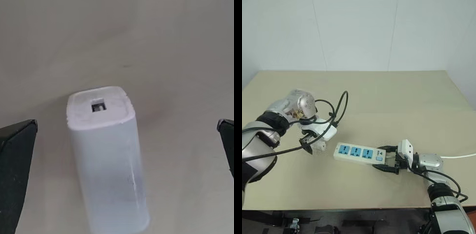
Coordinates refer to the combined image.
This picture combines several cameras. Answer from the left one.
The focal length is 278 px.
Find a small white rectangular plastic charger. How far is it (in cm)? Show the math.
Position in the image: (107, 160)
Edge pixels: (76, 168), (140, 157)
Apparent size = √((140 − 76)² + (168 − 157)²) = 65 px
True size ≈ 2.2 cm
Depth = focal length × true size / apparent size = 278 × 2.2 / 65 = 9.4 cm
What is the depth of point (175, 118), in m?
0.12
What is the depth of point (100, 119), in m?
0.09
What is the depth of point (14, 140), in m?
0.09
